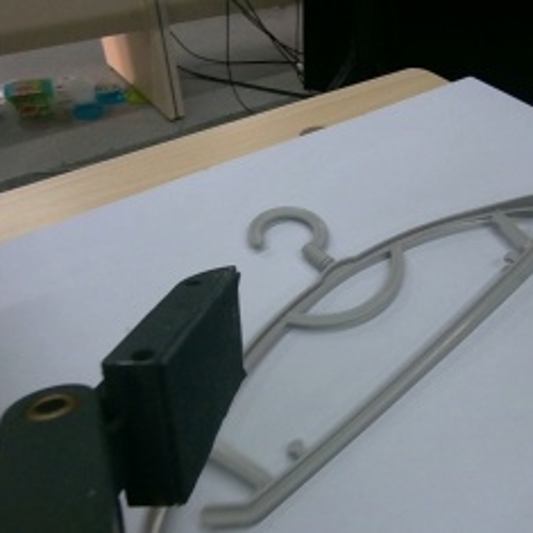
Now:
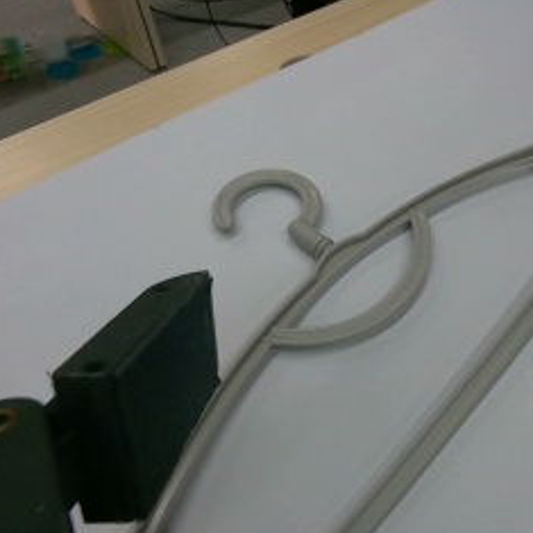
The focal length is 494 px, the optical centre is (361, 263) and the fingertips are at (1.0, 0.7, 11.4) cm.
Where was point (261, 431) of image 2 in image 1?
[276, 378]
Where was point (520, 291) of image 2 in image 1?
[464, 304]
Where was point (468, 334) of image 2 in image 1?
[425, 329]
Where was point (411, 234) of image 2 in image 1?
[390, 261]
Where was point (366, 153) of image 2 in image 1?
[362, 201]
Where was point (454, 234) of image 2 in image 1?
[421, 263]
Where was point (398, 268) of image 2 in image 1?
[379, 282]
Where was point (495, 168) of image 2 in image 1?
[455, 221]
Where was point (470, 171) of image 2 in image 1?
[437, 220]
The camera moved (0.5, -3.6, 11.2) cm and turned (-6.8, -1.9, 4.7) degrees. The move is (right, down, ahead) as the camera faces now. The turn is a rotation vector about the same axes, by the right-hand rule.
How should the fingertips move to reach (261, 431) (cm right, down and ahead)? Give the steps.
Same point in image 1: (276, 378)
Lens distortion: small
Without the rotation = (276, 378) rotated by (6.8, 1.9, -4.7) degrees = (301, 323)
Shift in y = 323 - 431 = -108 px
Pixels from centre = 323 - 263 = 60 px
Depth = (focal length * move down - pixels from centre * move ahead) / shift = (494 * (-3.6) - 60 * 11.2) / (-108) = (-1778.4 - 672) / (-108) = -2450.4 / (-108) = 22.7 cm
Right of the camera = (x - centre x) * depth / focal length = (261 - 361) * 22.7 / 494 = -4.6 cm
Down from the camera = (y - centre y) * depth / focal length = (431 - 263) * 22.7 / 494 = 7.7 cm
Offset = (right, down, depth) - fingertips = (-4.6, 7.7, 22.7) - (1.0, 0.7, 11.4) = (-5.6, 7.0, 11.3) cm
Is that point where the fingertips would close? no
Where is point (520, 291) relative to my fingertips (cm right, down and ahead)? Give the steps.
Same point in image 1: (464, 304)
Lens distortion: small
Without the rotation = (464, 304) rotated by (6.8, 1.9, -4.7) degrees = (482, 236)
Shift in y = 236 - 291 = -55 px
Pixels from centre = 236 - 263 = -27 px
Depth = (focal length * move down - pixels from centre * move ahead) / shift = (494 * (-3.6) - (-27) * 11.2) / (-55) = (-1778.4 - (-302.4)) / (-55) = -1476 / (-55) = 26.8 cm
Right of the camera = (x - centre x) * depth / focal length = (520 - 361) * 26.8 / 494 = 8.6 cm
Down from the camera = (y - centre y) * depth / focal length = (291 - 263) * 26.8 / 494 = 1.5 cm
Offset = (right, down, depth) - fingertips = (8.6, 1.5, 26.8) - (1.0, 0.7, 11.4) = (7.6, 0.8, 15.4) cm
Is that point where the fingertips would close? no
